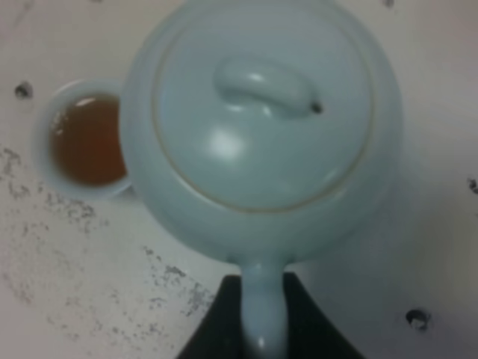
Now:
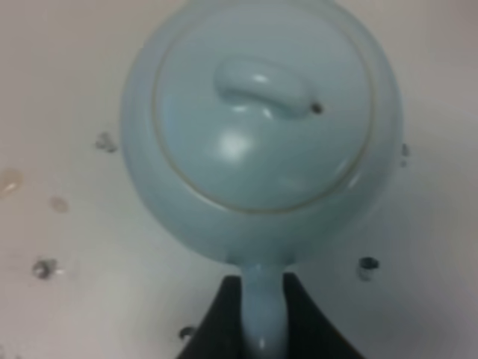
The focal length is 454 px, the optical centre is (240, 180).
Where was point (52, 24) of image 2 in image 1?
out of view
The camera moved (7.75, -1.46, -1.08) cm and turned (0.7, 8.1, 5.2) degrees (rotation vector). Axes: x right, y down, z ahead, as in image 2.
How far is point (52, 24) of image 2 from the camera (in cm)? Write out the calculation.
Same point in image 1: out of view, so can't triangulate
Estimated depth ~ 26.9 cm
